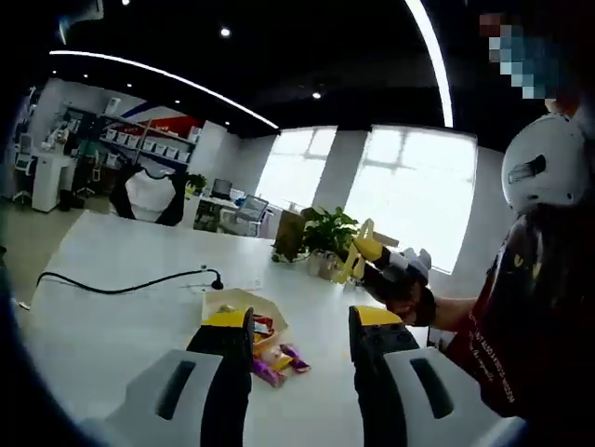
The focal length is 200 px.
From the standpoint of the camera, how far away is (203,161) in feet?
13.95

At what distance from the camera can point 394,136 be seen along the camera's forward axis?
96.90 inches

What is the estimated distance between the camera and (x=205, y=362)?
5.3 centimetres

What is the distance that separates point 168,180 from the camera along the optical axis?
36.06 inches

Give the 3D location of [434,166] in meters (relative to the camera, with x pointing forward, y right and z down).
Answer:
(2.066, 1.714, -0.717)

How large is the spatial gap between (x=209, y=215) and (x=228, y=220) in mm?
1214

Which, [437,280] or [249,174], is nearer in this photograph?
[437,280]

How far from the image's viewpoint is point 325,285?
86.3cm

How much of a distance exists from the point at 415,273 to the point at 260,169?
440.7cm

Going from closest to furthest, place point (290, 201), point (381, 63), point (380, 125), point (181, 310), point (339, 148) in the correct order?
point (181, 310) → point (381, 63) → point (380, 125) → point (339, 148) → point (290, 201)

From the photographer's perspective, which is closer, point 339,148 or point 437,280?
point 437,280

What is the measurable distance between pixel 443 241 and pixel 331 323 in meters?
2.11

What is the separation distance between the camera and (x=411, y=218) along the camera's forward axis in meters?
2.21

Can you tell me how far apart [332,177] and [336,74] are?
158.7 centimetres

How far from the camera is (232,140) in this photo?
15.715 feet

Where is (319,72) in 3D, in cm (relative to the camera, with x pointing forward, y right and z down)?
(201.7, 20.9, -195.0)

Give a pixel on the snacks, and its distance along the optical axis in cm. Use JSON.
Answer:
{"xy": [277, 358], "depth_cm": 29.5}

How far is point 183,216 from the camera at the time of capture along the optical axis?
7.853 feet

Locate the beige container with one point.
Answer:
(244, 306)
